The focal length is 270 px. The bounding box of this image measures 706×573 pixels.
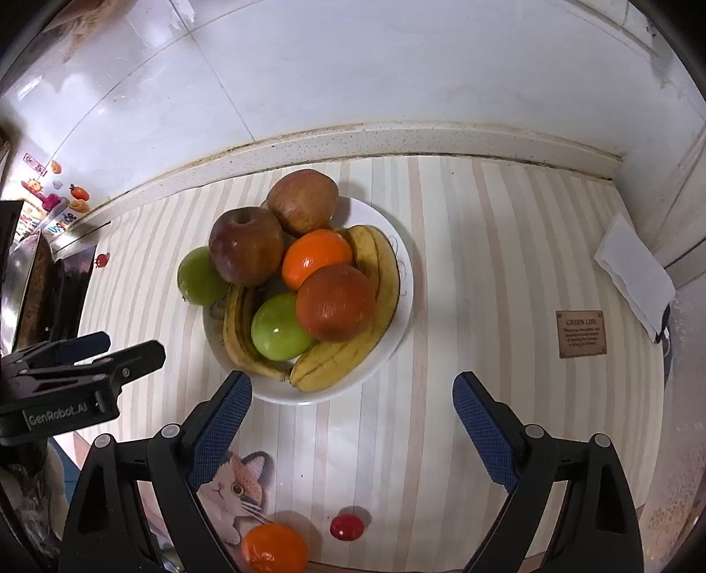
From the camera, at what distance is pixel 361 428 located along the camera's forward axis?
224 mm

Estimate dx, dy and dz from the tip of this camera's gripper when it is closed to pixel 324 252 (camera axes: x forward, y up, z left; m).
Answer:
(0.083, 0.073, 0.022)

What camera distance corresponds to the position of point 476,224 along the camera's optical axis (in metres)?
0.265

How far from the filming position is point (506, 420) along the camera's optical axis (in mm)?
74

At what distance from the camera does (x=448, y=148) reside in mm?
293

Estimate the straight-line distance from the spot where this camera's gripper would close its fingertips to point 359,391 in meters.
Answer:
0.116

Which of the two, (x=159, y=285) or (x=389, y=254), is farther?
(x=159, y=285)

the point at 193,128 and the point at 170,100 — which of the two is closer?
the point at 170,100

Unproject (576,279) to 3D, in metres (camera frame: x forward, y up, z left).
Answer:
(0.225, 0.022, -0.249)

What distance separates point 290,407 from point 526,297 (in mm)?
255

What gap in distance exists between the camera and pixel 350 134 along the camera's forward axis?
0.286m

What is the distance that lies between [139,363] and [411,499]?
0.785 ft

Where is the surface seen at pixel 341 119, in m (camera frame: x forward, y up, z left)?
(0.278, 0.216, 0.011)

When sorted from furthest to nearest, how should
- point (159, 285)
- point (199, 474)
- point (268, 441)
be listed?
1. point (159, 285)
2. point (268, 441)
3. point (199, 474)

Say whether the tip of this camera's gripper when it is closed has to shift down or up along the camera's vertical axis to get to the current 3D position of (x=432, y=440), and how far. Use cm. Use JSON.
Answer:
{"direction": "down", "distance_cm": 8.8}

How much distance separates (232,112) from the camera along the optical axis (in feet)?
0.836

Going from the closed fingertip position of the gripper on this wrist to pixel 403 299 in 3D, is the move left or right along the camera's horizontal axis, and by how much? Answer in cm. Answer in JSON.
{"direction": "right", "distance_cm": 4.3}

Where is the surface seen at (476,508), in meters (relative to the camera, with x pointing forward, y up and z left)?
(0.178, -0.196, -0.117)

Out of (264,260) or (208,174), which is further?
(208,174)

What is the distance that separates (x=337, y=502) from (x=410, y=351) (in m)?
0.162

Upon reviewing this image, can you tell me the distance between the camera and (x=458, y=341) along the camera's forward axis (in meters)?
0.234

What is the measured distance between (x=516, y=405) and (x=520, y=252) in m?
0.155

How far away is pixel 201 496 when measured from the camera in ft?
0.722

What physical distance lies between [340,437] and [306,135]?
0.339 m

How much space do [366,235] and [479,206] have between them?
0.478ft

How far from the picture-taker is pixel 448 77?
203 mm

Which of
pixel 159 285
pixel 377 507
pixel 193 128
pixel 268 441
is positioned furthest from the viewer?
pixel 159 285
